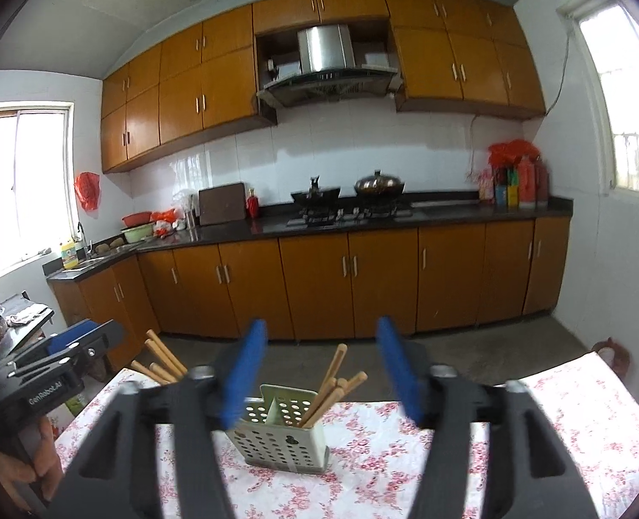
The camera sees the point at x=330, y=143 at a depth of 6 feet.
From the point at x=242, y=209 to the holder seen at x=287, y=431 it is 6 feet.
The real-world distance between the point at x=193, y=239 and the point at x=330, y=143 is approximately 4 feet.
Relative to the camera, the point at x=273, y=283 sits at a depth of 5 feet.
Going straight from the point at x=273, y=194 to the point at x=267, y=467 covers 6 feet.
